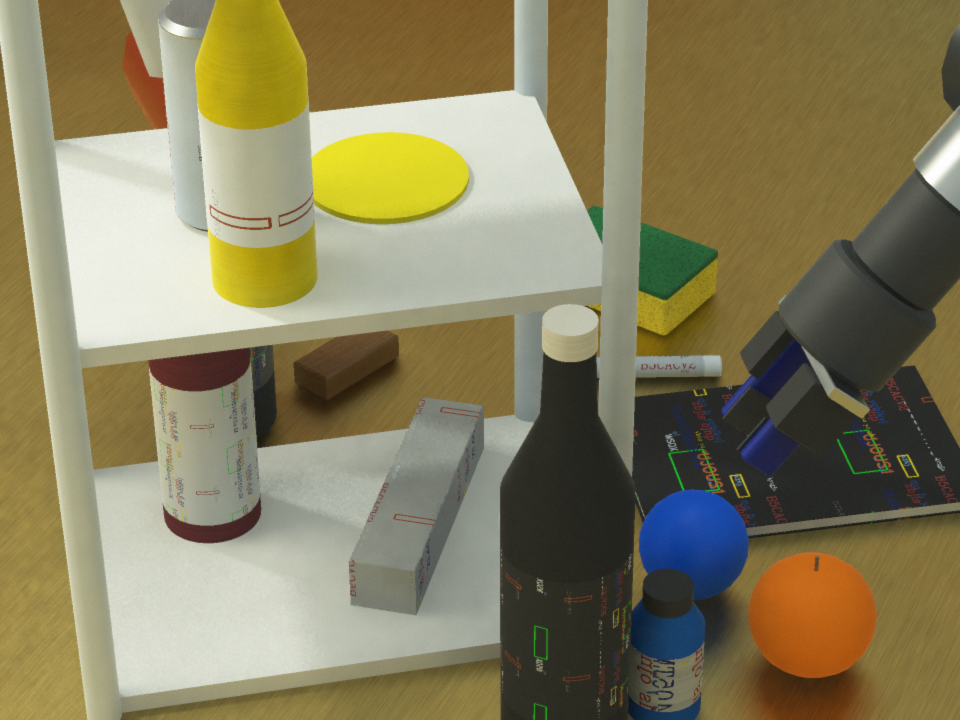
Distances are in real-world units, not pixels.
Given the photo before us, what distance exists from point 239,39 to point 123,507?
0.46 m

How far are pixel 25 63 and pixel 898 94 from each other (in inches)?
41.69

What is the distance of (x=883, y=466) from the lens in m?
1.76

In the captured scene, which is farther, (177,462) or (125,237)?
(177,462)

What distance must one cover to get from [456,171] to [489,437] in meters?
0.27

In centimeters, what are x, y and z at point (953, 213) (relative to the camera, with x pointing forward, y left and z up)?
(119.0, -21.7, 6.7)

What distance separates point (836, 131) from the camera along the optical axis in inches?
84.25

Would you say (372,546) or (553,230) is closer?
(553,230)

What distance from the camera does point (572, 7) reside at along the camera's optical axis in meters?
2.32

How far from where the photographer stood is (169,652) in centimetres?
160.5

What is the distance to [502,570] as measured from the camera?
147.5 centimetres

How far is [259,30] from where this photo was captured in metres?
1.37

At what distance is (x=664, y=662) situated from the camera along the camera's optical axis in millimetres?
1532

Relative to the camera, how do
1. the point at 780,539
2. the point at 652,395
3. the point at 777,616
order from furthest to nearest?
1. the point at 652,395
2. the point at 780,539
3. the point at 777,616

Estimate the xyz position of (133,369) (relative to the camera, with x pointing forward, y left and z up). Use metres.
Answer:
(1.872, 0.249, -0.007)

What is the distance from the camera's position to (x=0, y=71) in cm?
223.3

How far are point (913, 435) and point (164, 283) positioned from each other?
57.5cm
